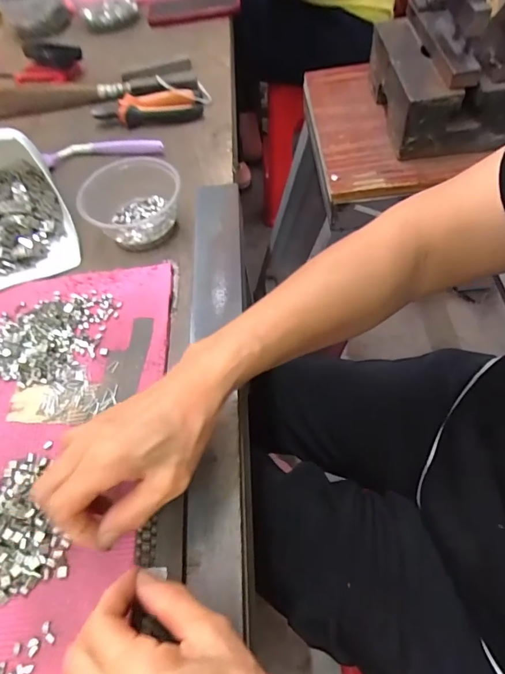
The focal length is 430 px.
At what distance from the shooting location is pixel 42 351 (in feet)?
1.260

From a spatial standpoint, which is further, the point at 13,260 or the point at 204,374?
the point at 13,260

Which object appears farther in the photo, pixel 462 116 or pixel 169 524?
pixel 462 116

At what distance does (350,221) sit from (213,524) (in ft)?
1.388

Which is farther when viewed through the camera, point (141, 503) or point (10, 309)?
point (10, 309)

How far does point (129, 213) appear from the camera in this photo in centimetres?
48.1

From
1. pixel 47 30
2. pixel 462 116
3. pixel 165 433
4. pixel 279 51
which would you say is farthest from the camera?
pixel 279 51

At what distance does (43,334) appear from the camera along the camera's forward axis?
1.287 ft

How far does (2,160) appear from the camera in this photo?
1.677ft

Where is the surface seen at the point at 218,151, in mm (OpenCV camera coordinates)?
(-44, -236, 545)

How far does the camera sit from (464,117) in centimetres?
51.2

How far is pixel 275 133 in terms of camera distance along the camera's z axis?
1.283 meters

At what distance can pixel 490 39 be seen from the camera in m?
0.483

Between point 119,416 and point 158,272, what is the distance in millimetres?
208

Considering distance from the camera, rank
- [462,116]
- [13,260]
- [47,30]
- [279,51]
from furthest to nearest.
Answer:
[279,51]
[47,30]
[462,116]
[13,260]

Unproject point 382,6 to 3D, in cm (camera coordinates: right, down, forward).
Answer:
(31.0, -78.7, 101.7)

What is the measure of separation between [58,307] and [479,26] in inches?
21.25

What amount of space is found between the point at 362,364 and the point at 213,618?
1.326 feet

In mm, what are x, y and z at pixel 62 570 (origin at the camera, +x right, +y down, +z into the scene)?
(-130, 161, 293)

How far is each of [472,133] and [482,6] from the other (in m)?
0.126

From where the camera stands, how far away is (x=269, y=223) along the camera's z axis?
1547 millimetres

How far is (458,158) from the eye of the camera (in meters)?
0.543

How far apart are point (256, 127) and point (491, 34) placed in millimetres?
959
